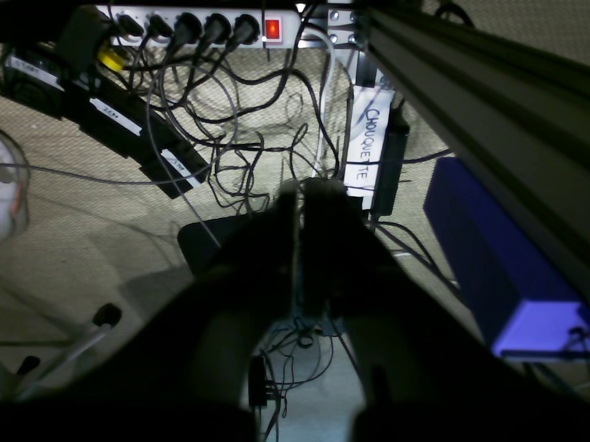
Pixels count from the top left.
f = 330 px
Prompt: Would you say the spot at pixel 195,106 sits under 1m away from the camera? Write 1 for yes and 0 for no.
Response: 1

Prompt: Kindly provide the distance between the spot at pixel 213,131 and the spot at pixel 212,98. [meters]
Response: 0.066

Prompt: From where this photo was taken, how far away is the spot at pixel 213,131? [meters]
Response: 0.683

